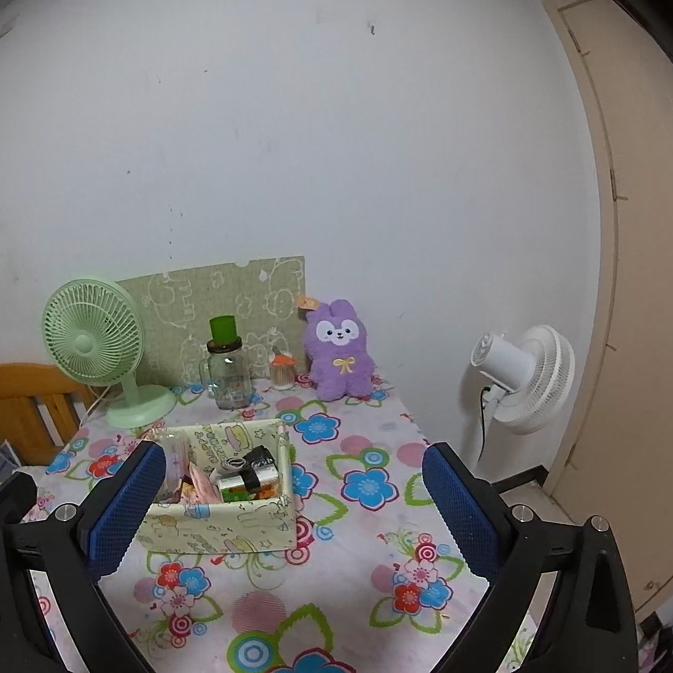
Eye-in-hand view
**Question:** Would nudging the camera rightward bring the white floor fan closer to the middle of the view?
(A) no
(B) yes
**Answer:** (B) yes

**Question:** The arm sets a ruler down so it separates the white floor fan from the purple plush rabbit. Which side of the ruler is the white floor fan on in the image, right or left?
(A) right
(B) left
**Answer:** (A) right

